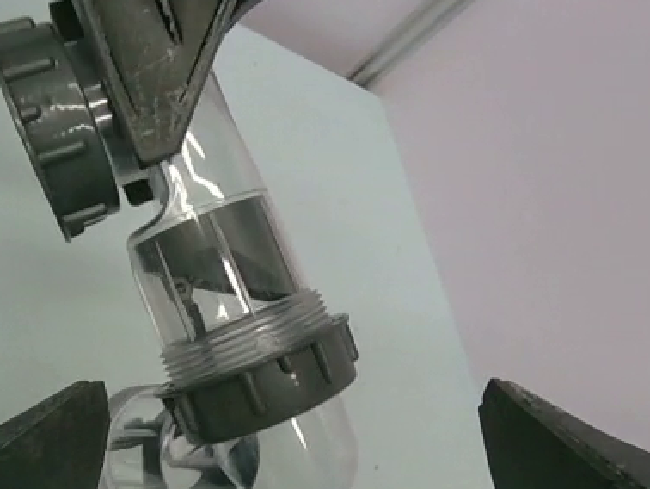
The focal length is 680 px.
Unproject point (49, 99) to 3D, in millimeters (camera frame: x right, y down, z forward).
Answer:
(-78, -41, 190)

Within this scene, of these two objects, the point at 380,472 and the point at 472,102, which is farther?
the point at 472,102

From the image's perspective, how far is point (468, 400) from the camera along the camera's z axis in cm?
77.4

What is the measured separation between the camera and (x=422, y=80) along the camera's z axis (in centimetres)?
98.6

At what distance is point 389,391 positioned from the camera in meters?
0.681

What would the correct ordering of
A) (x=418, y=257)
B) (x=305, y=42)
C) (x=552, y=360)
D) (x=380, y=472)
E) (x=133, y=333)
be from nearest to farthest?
1. (x=133, y=333)
2. (x=380, y=472)
3. (x=552, y=360)
4. (x=418, y=257)
5. (x=305, y=42)

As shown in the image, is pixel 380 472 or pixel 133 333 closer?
pixel 133 333

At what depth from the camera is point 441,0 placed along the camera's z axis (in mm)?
958

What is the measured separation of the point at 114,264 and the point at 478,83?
1.919 ft

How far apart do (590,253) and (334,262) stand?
289mm

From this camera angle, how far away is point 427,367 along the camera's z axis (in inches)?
29.46

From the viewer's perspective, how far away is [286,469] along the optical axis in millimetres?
204

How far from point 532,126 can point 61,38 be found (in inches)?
28.95

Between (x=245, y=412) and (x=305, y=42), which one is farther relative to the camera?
(x=305, y=42)

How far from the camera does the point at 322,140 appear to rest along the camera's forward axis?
0.840 metres

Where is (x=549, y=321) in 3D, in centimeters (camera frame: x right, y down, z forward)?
(25.8, 8.9, 77.9)

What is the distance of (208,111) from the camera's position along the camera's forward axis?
21.6cm

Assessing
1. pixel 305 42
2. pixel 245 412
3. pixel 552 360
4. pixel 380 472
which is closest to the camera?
pixel 245 412

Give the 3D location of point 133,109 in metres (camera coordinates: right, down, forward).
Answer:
(-0.055, -0.038, 0.196)

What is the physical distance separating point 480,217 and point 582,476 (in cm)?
79.6

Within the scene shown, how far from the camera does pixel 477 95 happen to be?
914 mm

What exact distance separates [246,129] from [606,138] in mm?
402

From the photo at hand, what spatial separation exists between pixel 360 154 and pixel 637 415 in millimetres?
450
